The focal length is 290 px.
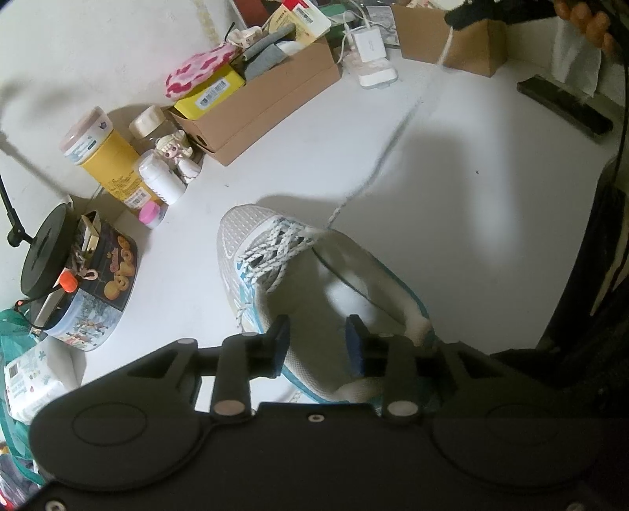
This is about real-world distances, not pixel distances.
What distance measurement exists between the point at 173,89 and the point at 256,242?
0.29 metres

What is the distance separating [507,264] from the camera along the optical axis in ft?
0.76

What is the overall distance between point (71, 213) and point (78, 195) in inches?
5.70

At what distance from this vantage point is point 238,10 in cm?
41.4

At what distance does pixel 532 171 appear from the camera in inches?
10.55

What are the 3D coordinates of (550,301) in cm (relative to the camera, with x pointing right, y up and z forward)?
(21.2, -4.2, 19.9)

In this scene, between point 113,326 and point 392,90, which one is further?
point 392,90

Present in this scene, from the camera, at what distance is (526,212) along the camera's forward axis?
0.25 meters

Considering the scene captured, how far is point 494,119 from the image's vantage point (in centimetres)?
32.7

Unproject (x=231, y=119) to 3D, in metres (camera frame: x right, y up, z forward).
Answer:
(-0.133, 0.211, 0.409)

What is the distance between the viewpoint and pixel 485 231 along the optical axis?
256 millimetres

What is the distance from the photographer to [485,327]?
21.4cm

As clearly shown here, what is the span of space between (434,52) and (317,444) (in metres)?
0.60

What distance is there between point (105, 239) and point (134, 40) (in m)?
0.37

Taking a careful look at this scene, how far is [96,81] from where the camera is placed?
1.128 feet

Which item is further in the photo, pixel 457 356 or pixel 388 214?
pixel 388 214

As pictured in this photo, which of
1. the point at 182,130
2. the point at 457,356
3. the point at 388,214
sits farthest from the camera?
the point at 182,130

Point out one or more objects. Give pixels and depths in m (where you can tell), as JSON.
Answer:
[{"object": "white charger", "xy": [373, 55], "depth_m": 0.441}, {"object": "cookie tin", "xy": [98, 291], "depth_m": 0.323}, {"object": "yellow canister", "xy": [105, 157], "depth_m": 0.352}, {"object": "black bar", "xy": [562, 105]}]
